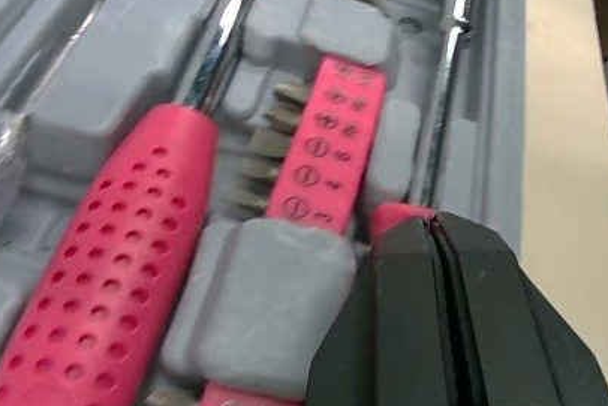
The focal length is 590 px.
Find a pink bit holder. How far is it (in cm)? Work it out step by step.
Location: (319, 150)
Edge pixels: (294, 134), (367, 157)
Size in pixels = √((367 − 294)² + (157 − 134)²) = 77 px
Actual size ≈ 1.6 cm
Distance from the camera = focal length × actual size ÷ size in pixels = 590 × 1.6 ÷ 77 = 12.3 cm
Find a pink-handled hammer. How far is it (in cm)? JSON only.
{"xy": [87, 301], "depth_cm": 9.3}
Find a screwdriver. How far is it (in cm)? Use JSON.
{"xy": [450, 60], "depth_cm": 14.8}
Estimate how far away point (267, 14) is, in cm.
14.1
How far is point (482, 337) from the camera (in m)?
0.06
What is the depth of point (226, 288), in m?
0.10
